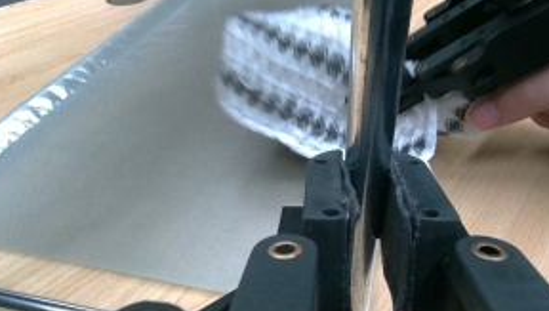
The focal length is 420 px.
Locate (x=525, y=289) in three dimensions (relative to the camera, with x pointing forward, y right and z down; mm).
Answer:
(57, 37, 20)

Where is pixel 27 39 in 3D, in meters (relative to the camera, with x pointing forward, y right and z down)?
(0.443, -0.244, -0.116)

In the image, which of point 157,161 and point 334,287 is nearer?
point 334,287

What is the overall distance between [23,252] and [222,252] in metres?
0.105

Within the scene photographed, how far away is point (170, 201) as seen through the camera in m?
0.256

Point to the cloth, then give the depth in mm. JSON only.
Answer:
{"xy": [288, 67], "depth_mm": 235}

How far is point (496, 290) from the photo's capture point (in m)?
0.057

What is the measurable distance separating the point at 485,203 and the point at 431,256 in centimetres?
18.9

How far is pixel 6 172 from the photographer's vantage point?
11.23 inches

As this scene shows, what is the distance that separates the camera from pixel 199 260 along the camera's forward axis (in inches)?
8.71

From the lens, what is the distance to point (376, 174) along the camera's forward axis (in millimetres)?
92

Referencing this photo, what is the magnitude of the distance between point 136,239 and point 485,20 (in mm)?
227

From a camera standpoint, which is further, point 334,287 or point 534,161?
point 534,161

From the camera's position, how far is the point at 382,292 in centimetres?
19.8

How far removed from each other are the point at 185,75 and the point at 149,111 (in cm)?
5.7

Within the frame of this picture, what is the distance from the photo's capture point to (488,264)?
6.3 centimetres

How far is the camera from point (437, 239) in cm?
7.5

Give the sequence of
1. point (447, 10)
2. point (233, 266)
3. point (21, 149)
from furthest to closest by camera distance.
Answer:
1. point (21, 149)
2. point (447, 10)
3. point (233, 266)
